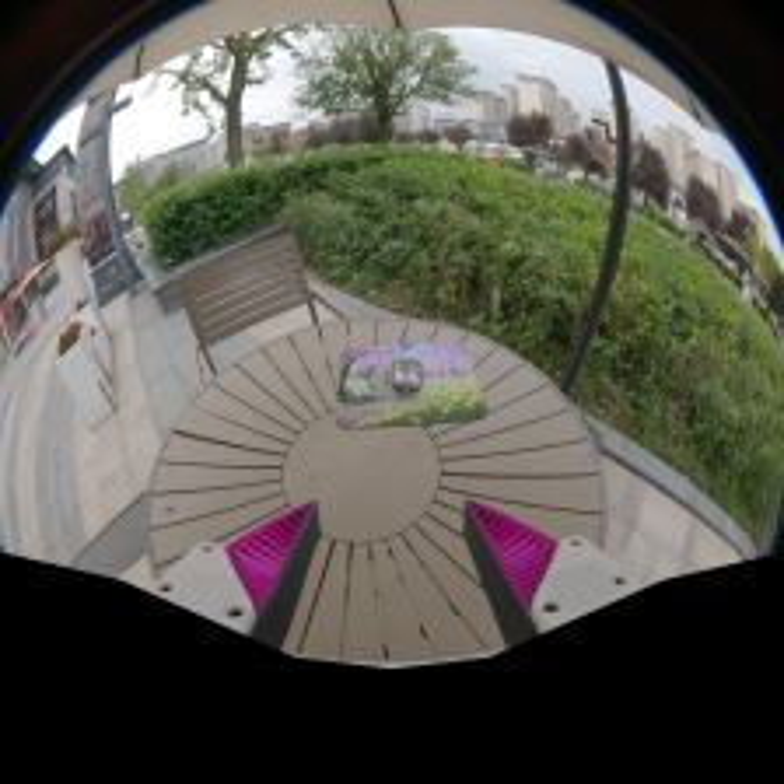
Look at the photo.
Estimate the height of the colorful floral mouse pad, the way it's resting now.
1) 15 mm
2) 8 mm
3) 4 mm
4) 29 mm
4
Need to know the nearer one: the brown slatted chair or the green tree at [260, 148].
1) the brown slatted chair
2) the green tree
1
